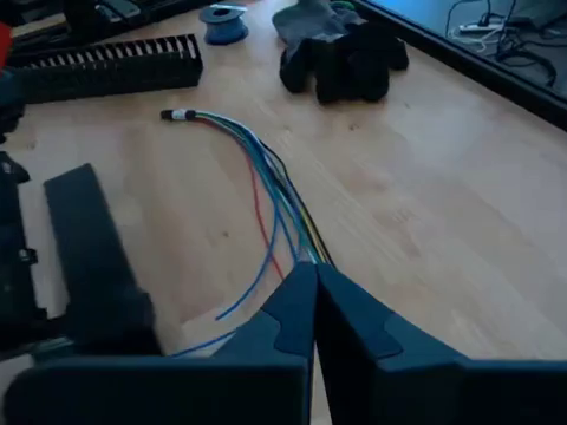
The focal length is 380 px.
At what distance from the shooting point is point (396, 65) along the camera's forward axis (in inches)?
18.64

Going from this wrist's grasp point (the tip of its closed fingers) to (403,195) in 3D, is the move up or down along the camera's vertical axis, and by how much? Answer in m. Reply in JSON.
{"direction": "up", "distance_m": 0.035}

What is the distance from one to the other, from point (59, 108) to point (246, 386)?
0.569m

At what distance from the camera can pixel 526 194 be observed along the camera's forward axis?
0.341 meters

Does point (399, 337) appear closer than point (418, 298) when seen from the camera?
Yes

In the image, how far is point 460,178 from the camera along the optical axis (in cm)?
36.0

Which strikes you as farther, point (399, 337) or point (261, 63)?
point (261, 63)

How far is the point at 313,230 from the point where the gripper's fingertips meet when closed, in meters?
0.225

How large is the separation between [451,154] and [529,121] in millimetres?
102

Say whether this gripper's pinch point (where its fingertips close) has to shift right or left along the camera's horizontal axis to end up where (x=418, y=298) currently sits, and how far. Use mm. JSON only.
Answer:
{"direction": "right", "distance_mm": 90}

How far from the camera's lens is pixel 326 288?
0.088 metres

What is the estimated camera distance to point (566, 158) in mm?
366

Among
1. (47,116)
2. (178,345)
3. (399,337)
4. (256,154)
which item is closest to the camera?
(399,337)

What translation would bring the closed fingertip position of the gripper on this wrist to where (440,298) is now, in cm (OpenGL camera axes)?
(10.5, -4.3, -17.3)

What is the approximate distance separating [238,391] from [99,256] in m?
0.333

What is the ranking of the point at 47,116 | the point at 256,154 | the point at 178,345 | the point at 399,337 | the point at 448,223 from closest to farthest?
the point at 399,337 < the point at 178,345 < the point at 448,223 < the point at 256,154 < the point at 47,116

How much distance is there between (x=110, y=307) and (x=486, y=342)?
0.245 metres

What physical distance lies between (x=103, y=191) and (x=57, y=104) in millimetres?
210

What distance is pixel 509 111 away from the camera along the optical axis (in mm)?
419

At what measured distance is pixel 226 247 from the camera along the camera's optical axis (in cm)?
32.9

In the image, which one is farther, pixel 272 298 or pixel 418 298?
pixel 418 298

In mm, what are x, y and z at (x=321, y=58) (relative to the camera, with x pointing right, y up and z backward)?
(43, 175, -439)

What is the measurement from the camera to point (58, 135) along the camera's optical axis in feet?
1.505

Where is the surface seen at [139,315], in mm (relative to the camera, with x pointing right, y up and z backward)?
(-90, -65, -238)

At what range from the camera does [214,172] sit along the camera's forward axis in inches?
15.47

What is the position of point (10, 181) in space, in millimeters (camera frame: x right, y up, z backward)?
(-182, 21, -251)

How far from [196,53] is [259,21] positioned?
0.166 m
